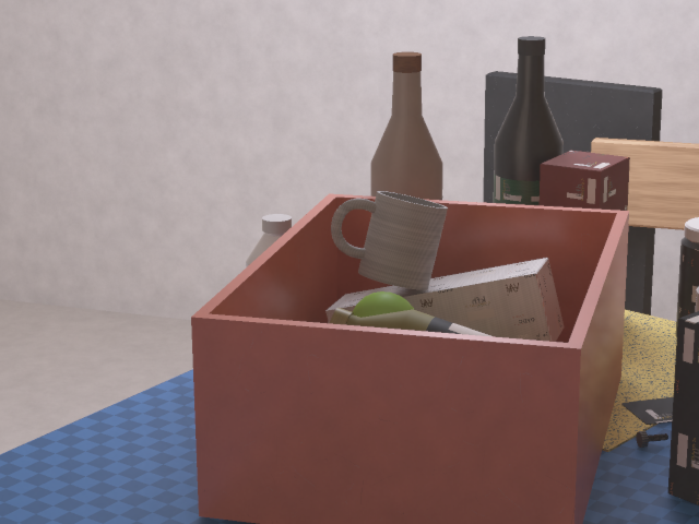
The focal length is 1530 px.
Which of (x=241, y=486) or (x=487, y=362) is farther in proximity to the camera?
(x=241, y=486)

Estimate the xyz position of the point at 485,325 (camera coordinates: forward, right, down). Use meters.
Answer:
(1.414, 0.125, 0.059)

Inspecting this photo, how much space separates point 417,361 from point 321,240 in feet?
1.229

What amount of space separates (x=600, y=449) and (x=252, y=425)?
0.327m

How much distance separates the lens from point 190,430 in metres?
1.409

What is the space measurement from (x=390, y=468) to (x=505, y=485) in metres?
0.089

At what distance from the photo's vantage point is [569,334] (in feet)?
4.991

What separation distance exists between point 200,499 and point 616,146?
1777 mm

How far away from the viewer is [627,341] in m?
1.629

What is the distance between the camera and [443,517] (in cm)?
117.8

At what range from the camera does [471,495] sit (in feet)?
3.828

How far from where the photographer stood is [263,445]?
3.940ft

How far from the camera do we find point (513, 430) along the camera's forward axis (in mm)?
1143

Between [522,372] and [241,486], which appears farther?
[241,486]

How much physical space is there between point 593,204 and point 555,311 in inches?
8.52

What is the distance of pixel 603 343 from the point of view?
1.296 meters

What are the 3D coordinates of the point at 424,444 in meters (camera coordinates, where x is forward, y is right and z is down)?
(1.165, 0.057, 0.139)

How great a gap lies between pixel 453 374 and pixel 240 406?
0.570ft

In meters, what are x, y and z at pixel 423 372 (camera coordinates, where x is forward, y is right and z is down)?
(1.148, 0.055, 0.083)

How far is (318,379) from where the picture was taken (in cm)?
117.2
